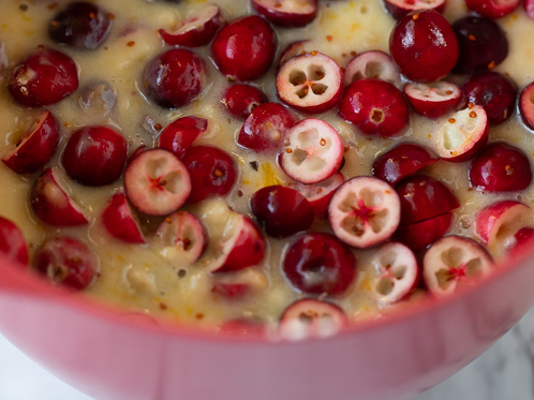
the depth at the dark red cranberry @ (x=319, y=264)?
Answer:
29.6 cm.
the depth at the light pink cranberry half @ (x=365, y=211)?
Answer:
30.2 cm.
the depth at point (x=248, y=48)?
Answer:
31.9 cm.
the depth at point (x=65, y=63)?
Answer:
32.0 cm.
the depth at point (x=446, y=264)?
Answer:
29.9 cm.
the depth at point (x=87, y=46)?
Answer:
32.5 cm.
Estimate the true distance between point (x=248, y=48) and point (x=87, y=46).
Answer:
3.8 cm.
